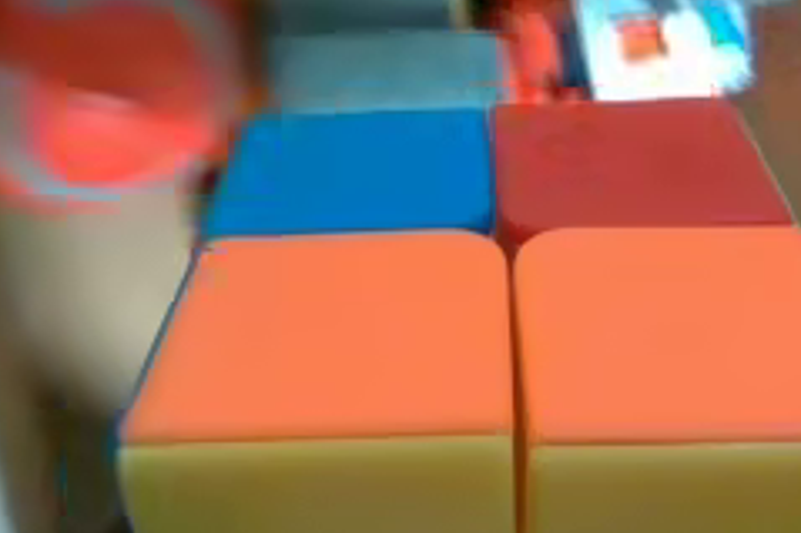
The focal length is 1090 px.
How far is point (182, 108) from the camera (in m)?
0.188
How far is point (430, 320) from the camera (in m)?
0.076
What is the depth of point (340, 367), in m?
0.071
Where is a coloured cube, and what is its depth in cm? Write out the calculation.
Pixel: (604, 165)
Edge pixels: (496, 177), (760, 155)
Apparent size = √((760 − 496)² + (177 − 155)²) = 265 px
Real size ≈ 2.3 cm
Depth = focal length × real size ÷ apparent size = 1090 × 2.3 ÷ 265 = 9.5 cm
